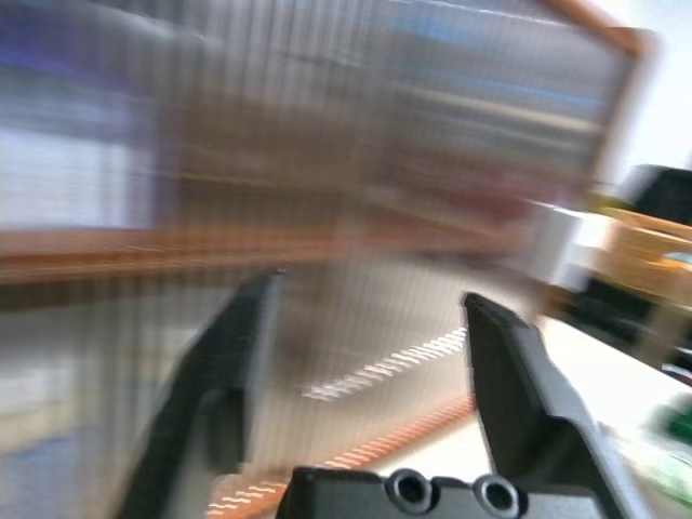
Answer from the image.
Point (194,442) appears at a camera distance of 7 cm.
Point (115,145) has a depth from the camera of 14 cm.
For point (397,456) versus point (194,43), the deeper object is point (397,456).
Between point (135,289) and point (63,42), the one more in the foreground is point (63,42).
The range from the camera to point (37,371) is 16 cm.
